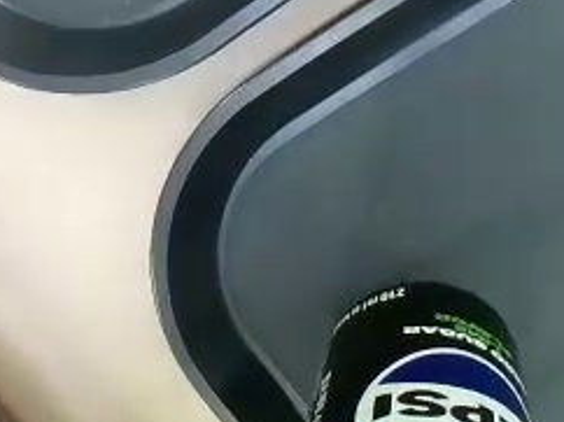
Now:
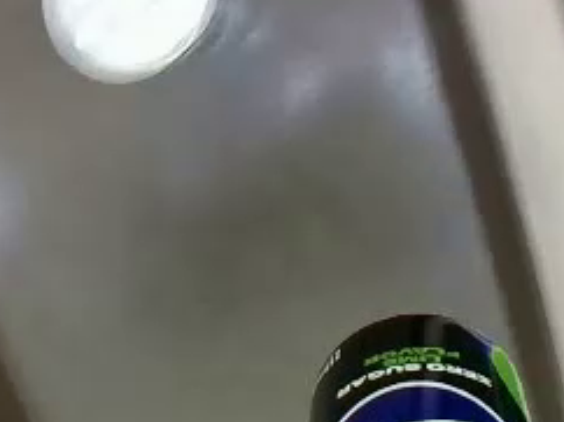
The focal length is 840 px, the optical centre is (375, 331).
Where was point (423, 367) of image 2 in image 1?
moved
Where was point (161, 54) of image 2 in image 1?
out of view
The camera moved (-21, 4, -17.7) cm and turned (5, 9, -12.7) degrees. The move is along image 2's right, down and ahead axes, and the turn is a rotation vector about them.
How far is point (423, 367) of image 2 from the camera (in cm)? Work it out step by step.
In image 1: it moved, so can't triangulate
Depth: about 15.9 cm
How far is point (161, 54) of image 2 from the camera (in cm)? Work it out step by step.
In image 1: out of view, so can't triangulate
Depth: about 24.3 cm
